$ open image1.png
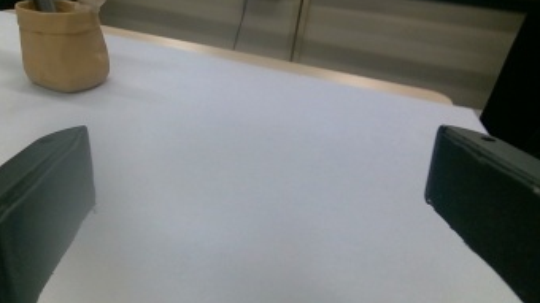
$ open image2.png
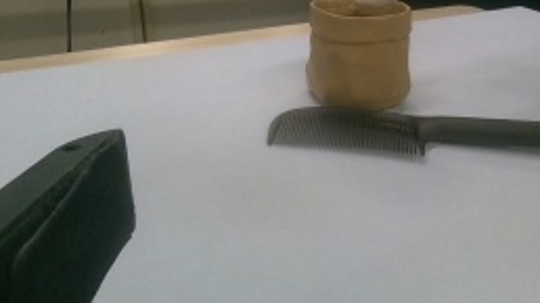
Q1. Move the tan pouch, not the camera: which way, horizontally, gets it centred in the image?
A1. left

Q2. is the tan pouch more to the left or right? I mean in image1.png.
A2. left

